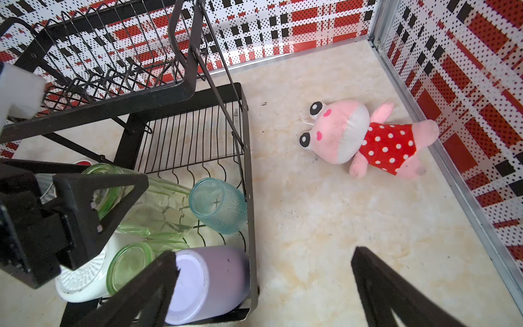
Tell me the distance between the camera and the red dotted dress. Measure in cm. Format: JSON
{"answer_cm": 30.2}
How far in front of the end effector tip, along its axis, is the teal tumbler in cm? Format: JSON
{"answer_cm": 14.5}
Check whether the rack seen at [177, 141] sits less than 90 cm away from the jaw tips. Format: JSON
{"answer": true}
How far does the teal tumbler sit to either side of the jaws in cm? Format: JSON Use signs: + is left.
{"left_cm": 6.7}
